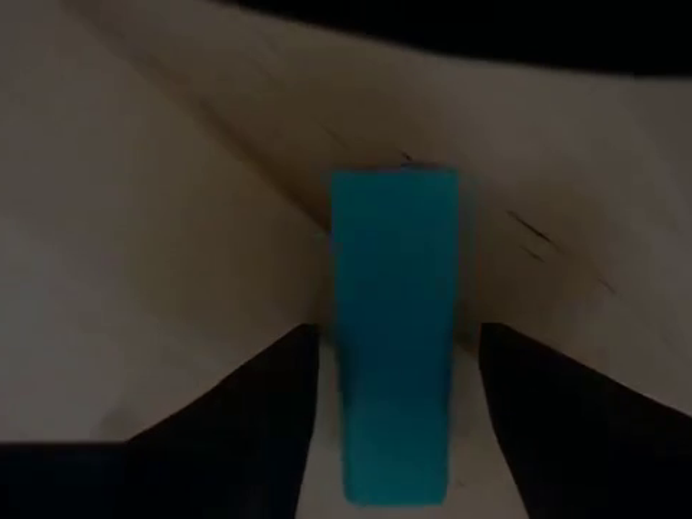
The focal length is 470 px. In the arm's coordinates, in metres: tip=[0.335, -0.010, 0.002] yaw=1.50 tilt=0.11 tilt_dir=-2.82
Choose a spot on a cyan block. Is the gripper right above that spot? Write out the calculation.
Cyan block: pixel (392, 332)
Spot straight below the gripper: (400, 345)
Error right in the image ≈ -0.003 m
Error up in the image ≈ 0.009 m
Image right, in the arm's axes = (cos(yaw), sin(yaw)) = (cos(1.50), sin(1.50)) = (0.071, 0.997)
Image up, in the arm's axes = (-sin(yaw), cos(yaw)) = (-0.997, 0.071)
Move = error right · image right + error up · image up = -0.003 · (0.071, 0.997) + 0.009 · (-0.997, 0.071) = (-0.009, -0.002) m
Target = tip + move = (0.335, -0.010) + (-0.009, -0.002) = (0.326, -0.012) m
Length of the move = √((-0.009)² + (-0.002)²) = 0.009 m
Lined up (within 0.02 m)? 0.009 < 0.02, so yes
